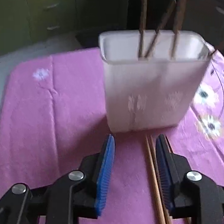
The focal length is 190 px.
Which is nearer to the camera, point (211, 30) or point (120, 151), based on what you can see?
point (120, 151)

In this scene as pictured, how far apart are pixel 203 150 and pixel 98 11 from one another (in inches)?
70.54

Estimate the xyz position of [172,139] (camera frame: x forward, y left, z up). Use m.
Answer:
(0.319, -0.106, -0.051)

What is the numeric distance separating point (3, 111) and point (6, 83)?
89mm

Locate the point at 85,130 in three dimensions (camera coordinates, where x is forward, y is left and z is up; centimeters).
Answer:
(33.4, 4.7, -3.4)

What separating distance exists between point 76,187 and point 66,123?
0.894 ft

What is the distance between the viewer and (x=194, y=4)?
89.0 cm

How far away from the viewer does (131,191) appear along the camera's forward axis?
267 mm

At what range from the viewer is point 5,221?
6.0cm

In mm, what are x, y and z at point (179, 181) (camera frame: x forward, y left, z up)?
(78, -30, -32)

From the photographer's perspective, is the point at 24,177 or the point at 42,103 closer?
the point at 24,177

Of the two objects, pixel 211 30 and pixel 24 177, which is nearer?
pixel 24 177

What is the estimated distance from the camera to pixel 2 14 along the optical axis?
50.27 inches

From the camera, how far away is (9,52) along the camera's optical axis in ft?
5.25

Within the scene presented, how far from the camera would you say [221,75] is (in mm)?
426

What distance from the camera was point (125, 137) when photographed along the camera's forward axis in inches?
12.78

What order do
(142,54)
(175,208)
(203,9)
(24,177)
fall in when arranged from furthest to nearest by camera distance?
(203,9) → (24,177) → (142,54) → (175,208)

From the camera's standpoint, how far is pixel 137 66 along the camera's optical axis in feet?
0.69

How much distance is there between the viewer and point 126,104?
0.875 feet

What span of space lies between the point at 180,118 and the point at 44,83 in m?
0.30

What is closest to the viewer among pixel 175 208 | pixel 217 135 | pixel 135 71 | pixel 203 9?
pixel 175 208

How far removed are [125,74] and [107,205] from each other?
187 mm

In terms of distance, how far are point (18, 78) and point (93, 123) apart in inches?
9.17
